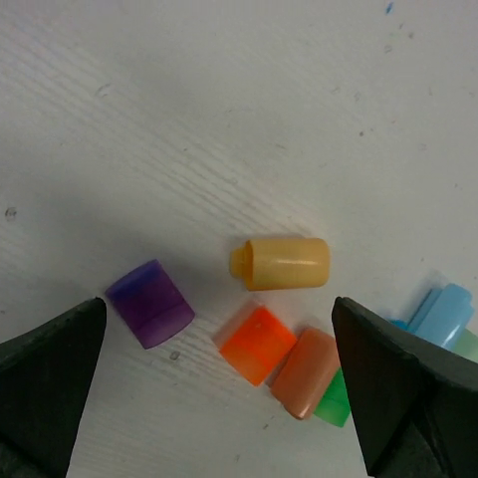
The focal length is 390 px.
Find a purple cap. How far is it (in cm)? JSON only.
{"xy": [150, 303], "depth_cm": 16.6}
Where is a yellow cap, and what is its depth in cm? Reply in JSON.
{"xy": [282, 263], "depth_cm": 17.2}
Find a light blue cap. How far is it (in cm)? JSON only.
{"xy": [442, 314], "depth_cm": 20.9}
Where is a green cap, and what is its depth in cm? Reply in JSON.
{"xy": [334, 400], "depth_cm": 19.9}
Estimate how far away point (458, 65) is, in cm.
21.1
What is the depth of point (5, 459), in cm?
8.2
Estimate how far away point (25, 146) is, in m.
0.150
